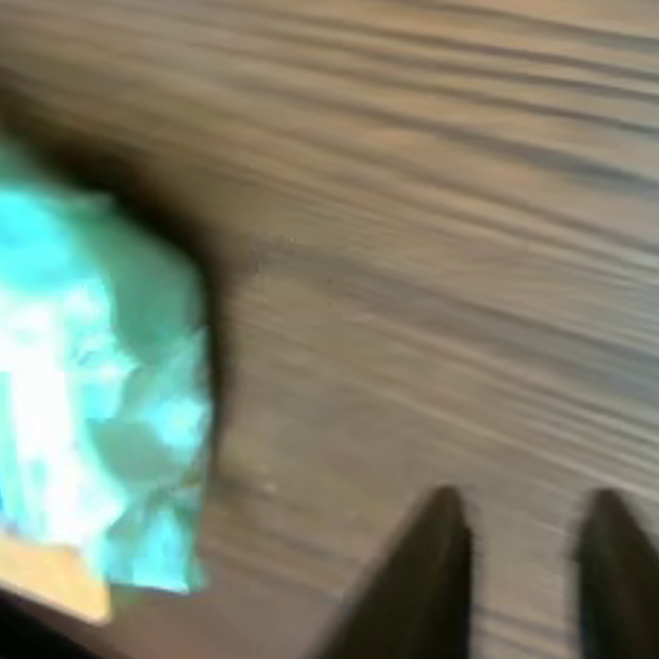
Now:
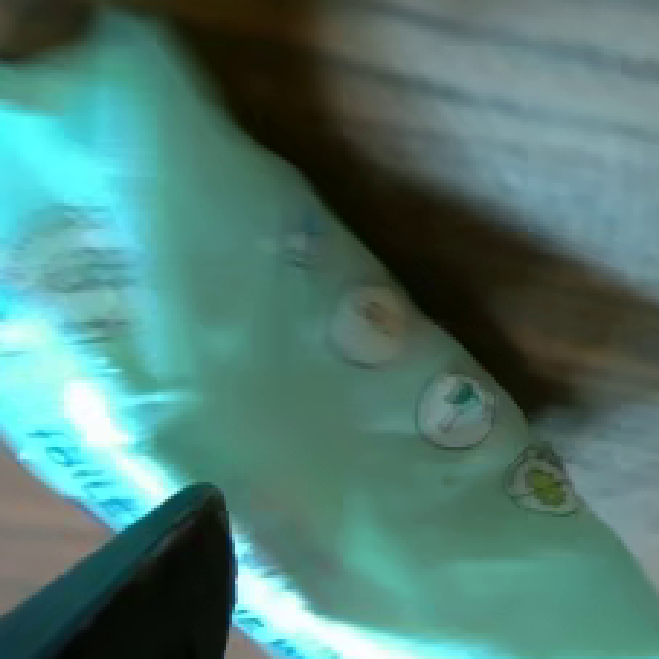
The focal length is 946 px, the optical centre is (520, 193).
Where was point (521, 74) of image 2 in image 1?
out of view
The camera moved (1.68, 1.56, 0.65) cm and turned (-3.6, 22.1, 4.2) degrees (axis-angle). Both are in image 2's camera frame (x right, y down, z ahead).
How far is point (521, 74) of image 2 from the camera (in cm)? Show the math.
Same point in image 1: out of view, so can't triangulate
Depth by eye ≈ 12.3 cm
